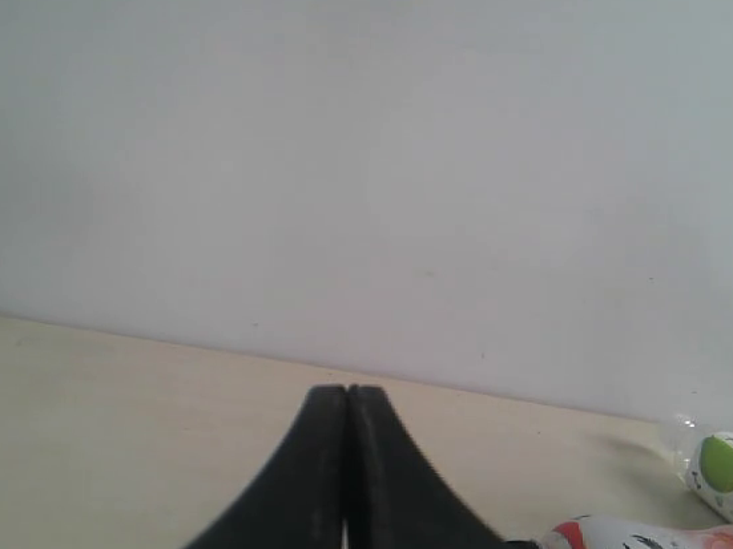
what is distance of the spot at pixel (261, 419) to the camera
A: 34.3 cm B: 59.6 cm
B
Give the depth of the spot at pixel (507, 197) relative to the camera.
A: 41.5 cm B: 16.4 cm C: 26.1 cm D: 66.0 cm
D
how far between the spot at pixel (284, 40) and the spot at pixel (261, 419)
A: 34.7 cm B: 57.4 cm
A
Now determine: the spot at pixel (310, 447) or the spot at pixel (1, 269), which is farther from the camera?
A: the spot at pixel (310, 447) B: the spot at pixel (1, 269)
B
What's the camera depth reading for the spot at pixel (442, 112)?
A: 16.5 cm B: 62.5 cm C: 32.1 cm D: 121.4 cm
B
